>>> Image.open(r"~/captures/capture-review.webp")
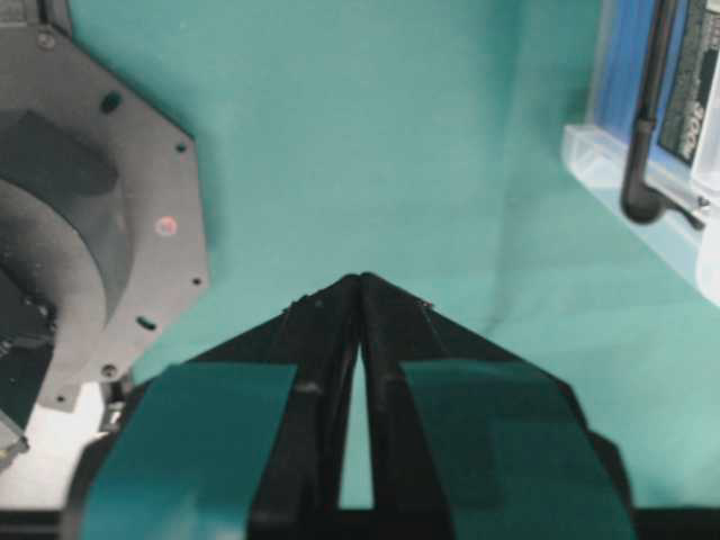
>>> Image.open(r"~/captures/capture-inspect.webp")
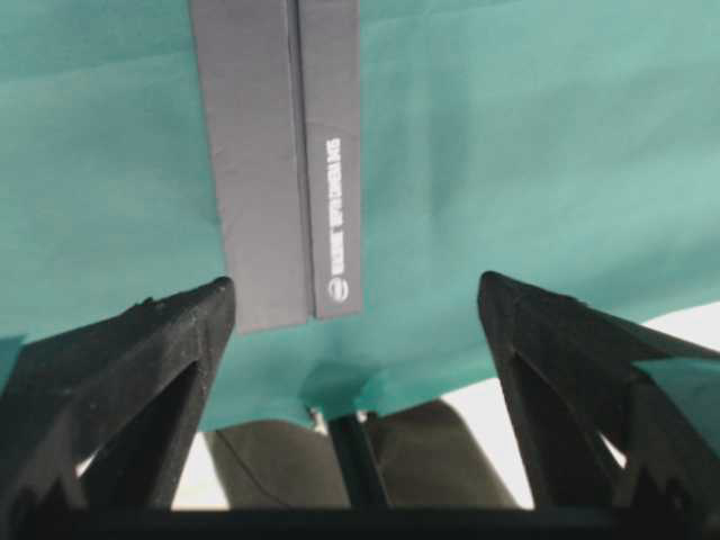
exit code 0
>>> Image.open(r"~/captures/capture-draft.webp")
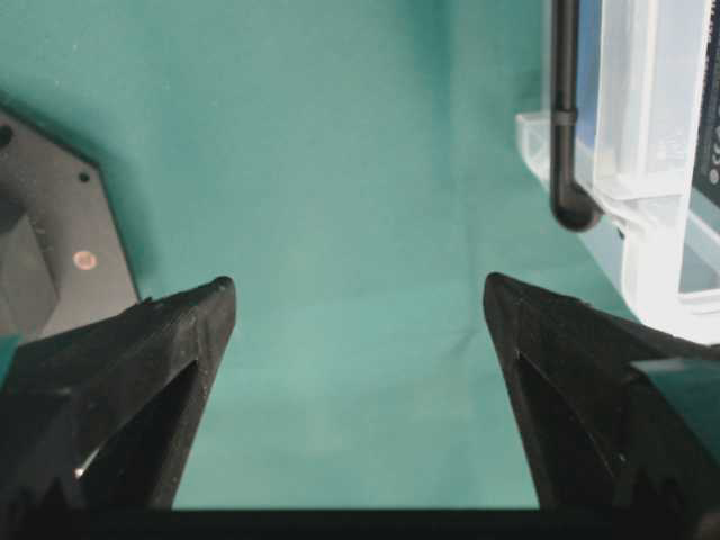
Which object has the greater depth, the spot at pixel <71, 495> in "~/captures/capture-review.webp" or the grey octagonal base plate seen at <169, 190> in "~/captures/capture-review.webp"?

The grey octagonal base plate seen at <169, 190> in "~/captures/capture-review.webp"

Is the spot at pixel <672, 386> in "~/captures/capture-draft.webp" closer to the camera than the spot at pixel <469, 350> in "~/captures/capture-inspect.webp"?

Yes

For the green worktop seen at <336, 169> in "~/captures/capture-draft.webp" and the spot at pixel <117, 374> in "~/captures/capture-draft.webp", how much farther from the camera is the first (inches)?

About 10.5 in

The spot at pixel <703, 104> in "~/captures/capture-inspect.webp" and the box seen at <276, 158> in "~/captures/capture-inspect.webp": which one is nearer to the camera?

The box seen at <276, 158> in "~/captures/capture-inspect.webp"

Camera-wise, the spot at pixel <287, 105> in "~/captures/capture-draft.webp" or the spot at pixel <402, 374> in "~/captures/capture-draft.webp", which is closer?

The spot at pixel <287, 105> in "~/captures/capture-draft.webp"

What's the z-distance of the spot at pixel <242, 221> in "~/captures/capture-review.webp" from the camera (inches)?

About 16.3 in

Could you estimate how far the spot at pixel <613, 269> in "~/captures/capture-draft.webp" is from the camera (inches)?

About 10.3 in

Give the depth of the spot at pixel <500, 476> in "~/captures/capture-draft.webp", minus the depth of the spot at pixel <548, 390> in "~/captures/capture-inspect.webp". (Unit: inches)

14.0 in

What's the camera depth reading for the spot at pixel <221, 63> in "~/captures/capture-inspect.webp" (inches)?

About 9.1 in

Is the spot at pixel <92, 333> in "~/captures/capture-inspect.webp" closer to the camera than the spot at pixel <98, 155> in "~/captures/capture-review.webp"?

Yes

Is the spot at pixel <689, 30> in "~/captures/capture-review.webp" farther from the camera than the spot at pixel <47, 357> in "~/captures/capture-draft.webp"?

Yes

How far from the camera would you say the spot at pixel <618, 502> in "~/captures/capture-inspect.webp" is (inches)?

About 3.7 in

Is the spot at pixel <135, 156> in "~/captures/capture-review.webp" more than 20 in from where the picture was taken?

No

